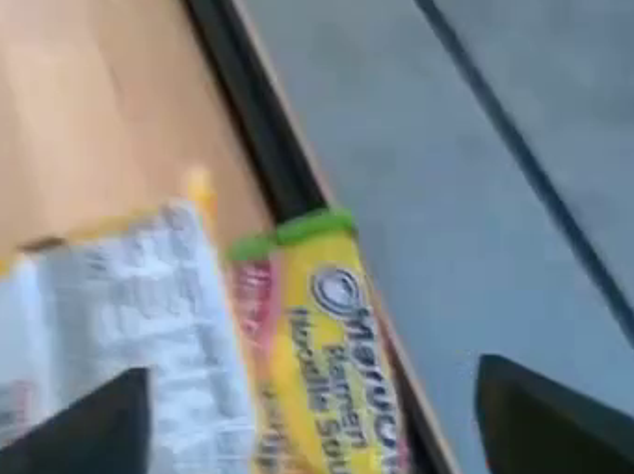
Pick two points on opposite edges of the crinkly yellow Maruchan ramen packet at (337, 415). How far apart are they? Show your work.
Real size ≈ 4.0 cm
Opposite edges: (285, 432), (395, 397)
Apparent size = √((395 - 285)² + (432 - 397)²) = 115 px
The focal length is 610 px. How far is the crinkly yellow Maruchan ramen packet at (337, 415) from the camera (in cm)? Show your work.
Depth = focal length · real size / apparent size = 610 · 4.0 / 115 = 21.2 cm
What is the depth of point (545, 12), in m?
1.92
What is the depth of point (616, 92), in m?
1.82
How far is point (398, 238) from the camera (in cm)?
141.4
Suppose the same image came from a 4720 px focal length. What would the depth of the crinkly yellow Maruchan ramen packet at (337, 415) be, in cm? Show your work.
Depth = focal length · real size / apparent size = 4720 · 4.0 / 115 = 164.2 cm
